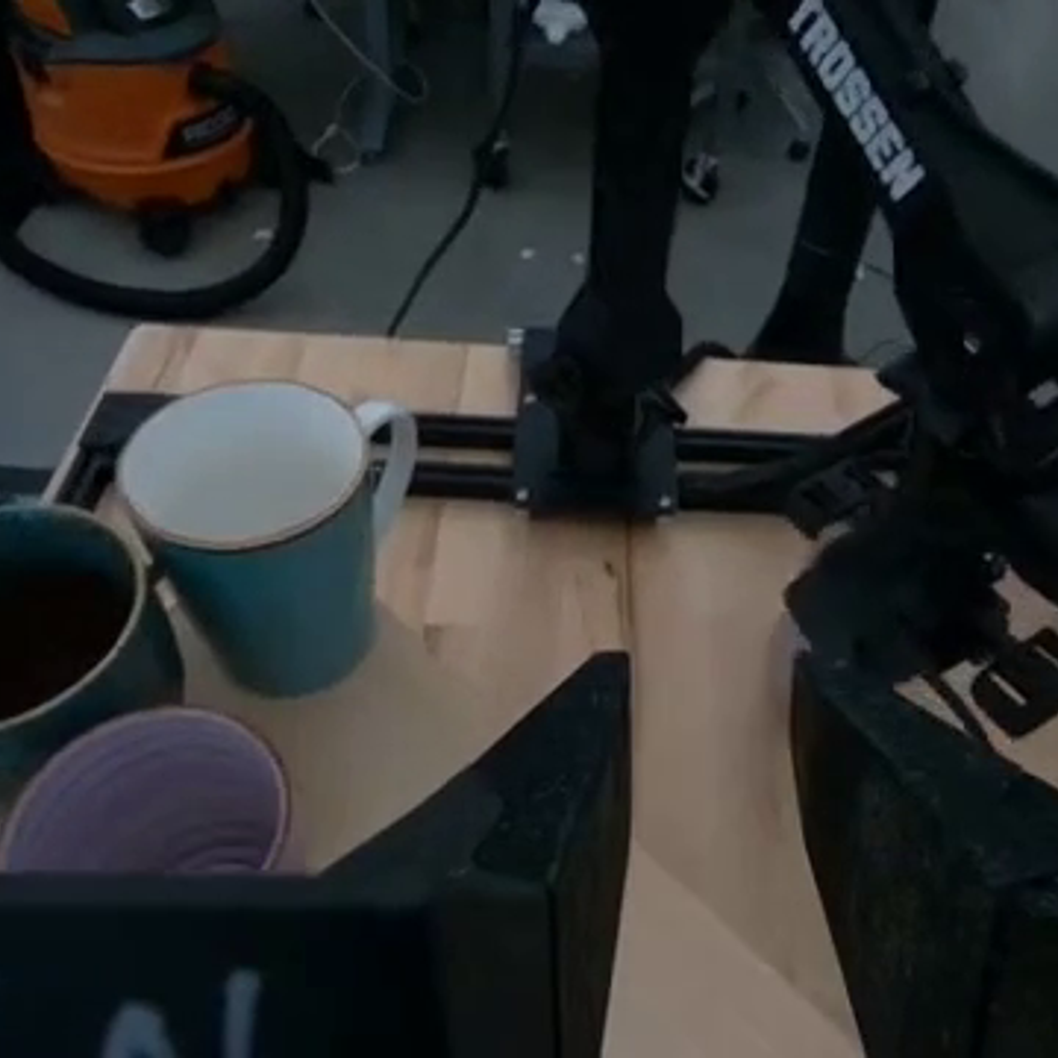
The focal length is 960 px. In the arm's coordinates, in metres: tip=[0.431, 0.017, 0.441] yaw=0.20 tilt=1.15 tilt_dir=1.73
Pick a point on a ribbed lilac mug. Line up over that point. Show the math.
Ribbed lilac mug: at (160, 797)
Going straight down, the gripper lands: below the picture
Gap right in the picture ≈ -0.166 m
Gap up in the picture ≈ 0.113 m
Picture right, in the arm's axes = (cos(yaw), sin(yaw)) = (cos(0.20), sin(0.20)) = (0.980, 0.199)
Picture up, in the arm's axes = (-sin(yaw), cos(yaw)) = (-0.199, 0.980)
Move = gap right × picture right + gap up × picture up = -0.166 × (0.980, 0.199) + 0.113 × (-0.199, 0.980) = (-0.185, 0.078) m
New position = tip + move = (0.431, 0.017) + (-0.185, 0.078) = (0.246, 0.095) m
Distance to move = √((-0.185)² + 0.078²) = 0.201 m
Lined up before the move (within 0.02 m)? 0.201 ≥ 0.02, so no
